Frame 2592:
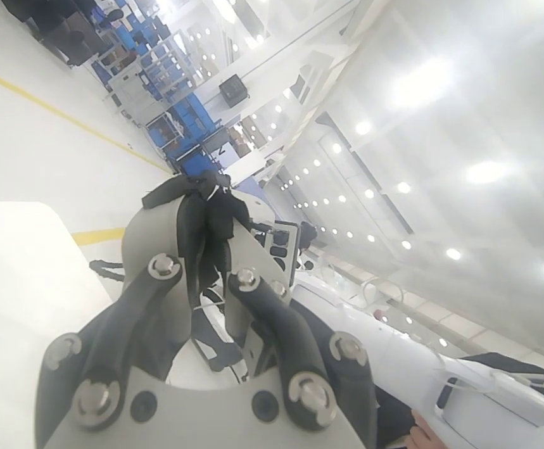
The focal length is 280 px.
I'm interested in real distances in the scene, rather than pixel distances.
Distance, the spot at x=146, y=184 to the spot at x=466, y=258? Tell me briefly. Somewhere around 9.49 meters.
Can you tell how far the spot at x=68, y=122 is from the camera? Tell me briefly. It's roughly 2.49 meters from the lens.
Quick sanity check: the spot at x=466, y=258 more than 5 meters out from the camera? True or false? true
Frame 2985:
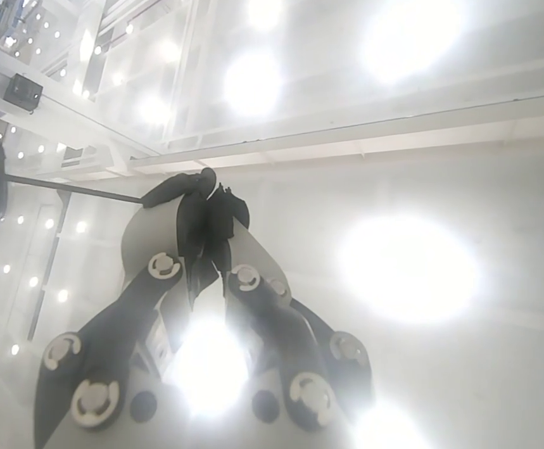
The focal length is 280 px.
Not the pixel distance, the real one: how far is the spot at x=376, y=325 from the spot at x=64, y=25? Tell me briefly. About 7.58 meters.
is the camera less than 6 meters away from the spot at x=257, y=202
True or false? true
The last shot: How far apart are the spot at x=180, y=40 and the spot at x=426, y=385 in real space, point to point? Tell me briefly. Around 4.37 meters.
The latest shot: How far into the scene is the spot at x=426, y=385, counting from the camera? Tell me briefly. Approximately 2.03 meters.
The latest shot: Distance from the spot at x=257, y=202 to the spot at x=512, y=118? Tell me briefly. About 1.75 meters, straight-line.
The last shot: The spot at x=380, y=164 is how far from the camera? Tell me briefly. I'd say 2.35 meters.
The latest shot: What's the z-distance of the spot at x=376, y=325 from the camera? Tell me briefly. Estimated at 2.20 meters.
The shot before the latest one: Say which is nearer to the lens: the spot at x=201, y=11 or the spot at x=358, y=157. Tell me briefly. Looks like the spot at x=201, y=11.
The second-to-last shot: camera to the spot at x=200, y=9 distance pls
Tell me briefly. Depth: 7.38 meters.
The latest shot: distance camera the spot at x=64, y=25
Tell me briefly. The depth is 4.92 meters.
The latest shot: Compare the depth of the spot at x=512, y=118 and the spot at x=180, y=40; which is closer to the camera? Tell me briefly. Pretty sure it's the spot at x=512, y=118.
